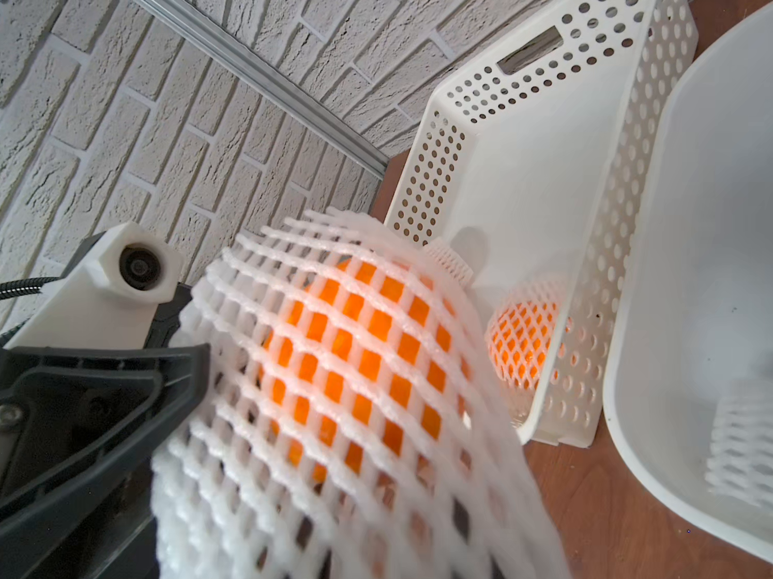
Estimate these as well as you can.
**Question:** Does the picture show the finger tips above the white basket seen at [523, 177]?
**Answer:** No

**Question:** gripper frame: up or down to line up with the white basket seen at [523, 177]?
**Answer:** Up

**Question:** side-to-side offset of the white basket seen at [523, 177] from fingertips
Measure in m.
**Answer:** 0.141 meters right

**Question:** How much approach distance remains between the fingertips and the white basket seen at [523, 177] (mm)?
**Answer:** About 316 millimeters

